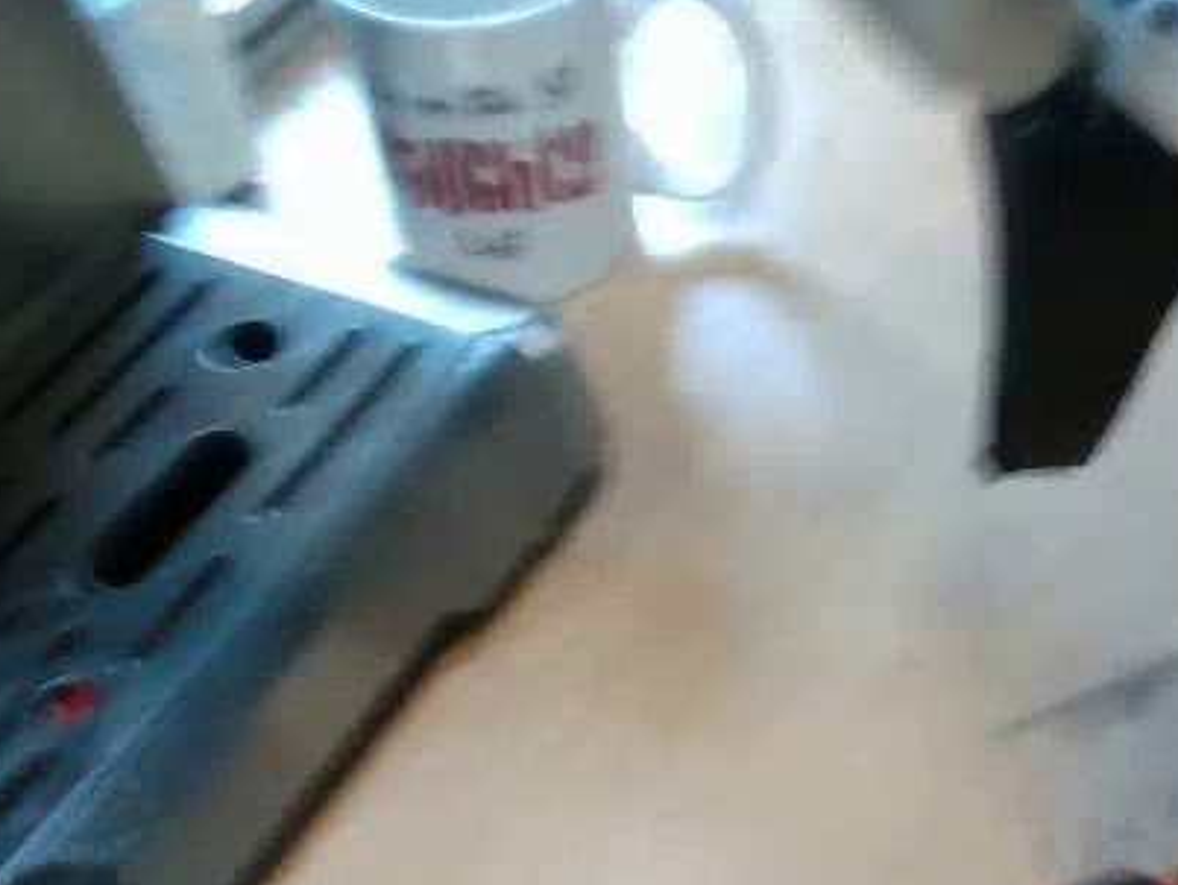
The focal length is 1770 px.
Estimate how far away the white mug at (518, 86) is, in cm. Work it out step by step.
Physical size ≈ 11.0 cm
Edges: (383, 131), (747, 11)
Size in the image = √((747 − 383)² + (131 − 11)²) = 383 px
Distance from the camera = focal length × physical size / size in the image = 1770 × 11.0 / 383 = 50.8 cm
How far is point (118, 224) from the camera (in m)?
0.481
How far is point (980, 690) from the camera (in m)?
0.430
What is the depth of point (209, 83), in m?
0.564
